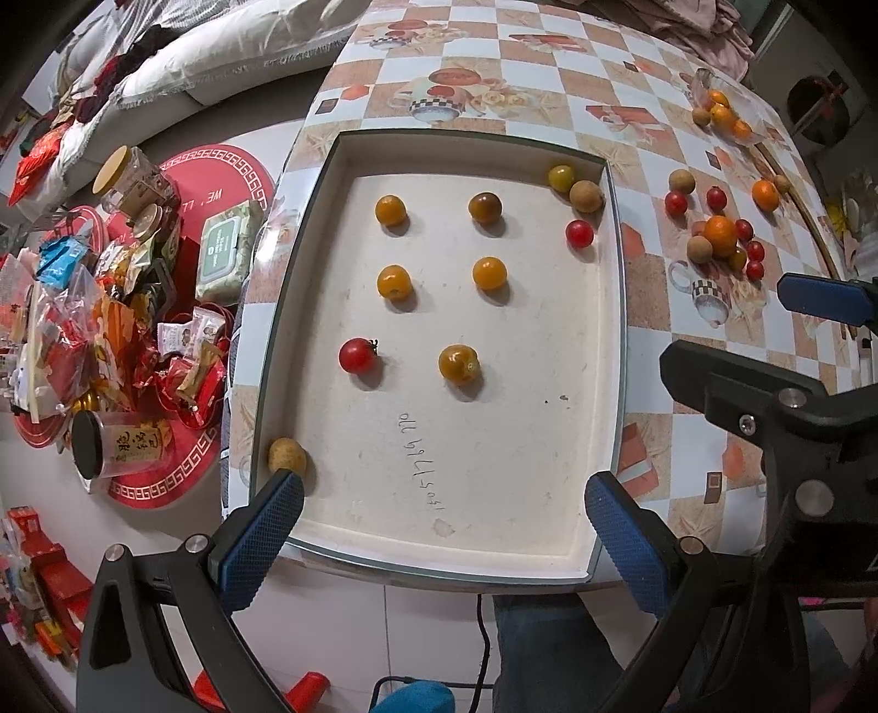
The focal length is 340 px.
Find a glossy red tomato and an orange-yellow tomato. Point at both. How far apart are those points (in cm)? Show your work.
Glossy red tomato: pixel (358, 355), depth ≈ 19.2 cm
Orange-yellow tomato: pixel (394, 283), depth ≈ 19.9 cm
Offset in the image plane ≈ 4.8 cm
Depth offset = 19.9 - 19.2 = 0.7 cm
Distance = √(offset in the image plane² + depth offset²) = √(4.8² + 0.7²) = 4.9 cm
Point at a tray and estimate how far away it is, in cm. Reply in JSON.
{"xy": [428, 479], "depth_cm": 19.9}
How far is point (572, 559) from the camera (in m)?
0.183
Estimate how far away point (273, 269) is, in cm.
22.9
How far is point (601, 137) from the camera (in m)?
0.236
